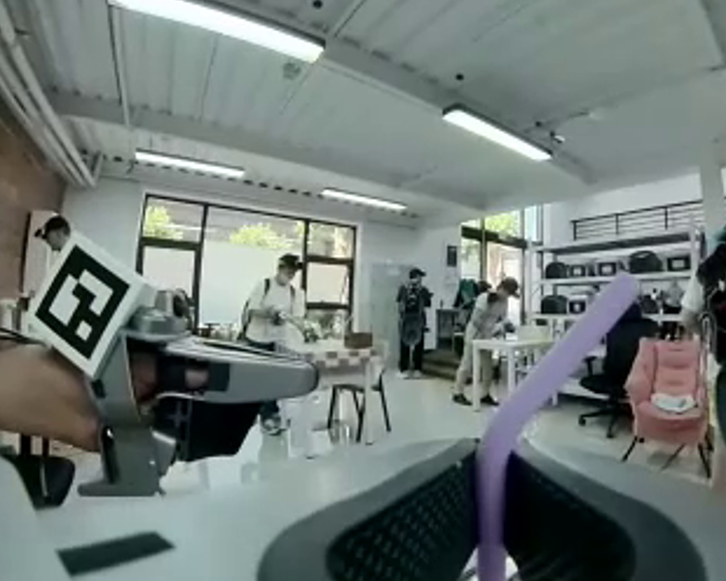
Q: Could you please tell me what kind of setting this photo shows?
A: An indoor workshop or studio
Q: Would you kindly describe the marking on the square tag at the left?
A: It has a black-and-white blocky pattern, like a fiducial marker.
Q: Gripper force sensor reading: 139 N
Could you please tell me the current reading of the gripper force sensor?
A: The gripper force sensor reads 139 N.
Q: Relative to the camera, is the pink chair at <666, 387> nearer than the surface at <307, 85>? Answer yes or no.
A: yes
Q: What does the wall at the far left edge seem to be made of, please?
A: Brown brick
